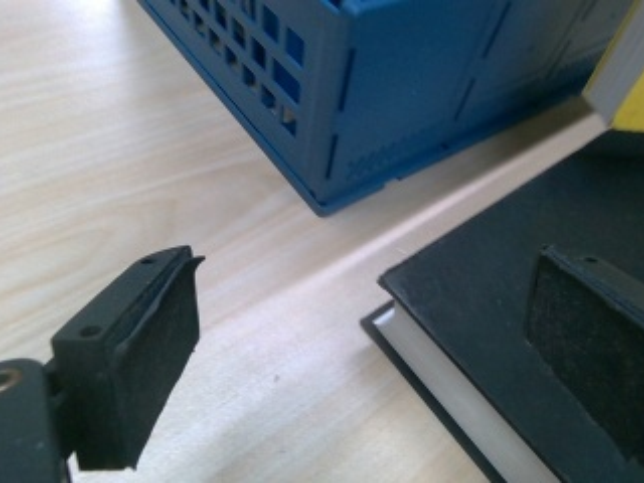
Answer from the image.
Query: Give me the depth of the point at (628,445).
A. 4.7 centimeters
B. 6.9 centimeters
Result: B. 6.9 centimeters
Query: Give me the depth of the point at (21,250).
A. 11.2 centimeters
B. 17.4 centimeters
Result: B. 17.4 centimeters
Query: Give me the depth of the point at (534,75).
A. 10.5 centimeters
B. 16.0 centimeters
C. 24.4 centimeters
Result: C. 24.4 centimeters
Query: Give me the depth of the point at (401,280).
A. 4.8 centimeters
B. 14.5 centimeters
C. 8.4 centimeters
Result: B. 14.5 centimeters
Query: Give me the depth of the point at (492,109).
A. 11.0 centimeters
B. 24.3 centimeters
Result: B. 24.3 centimeters
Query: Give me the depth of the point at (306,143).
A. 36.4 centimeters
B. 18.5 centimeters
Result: B. 18.5 centimeters
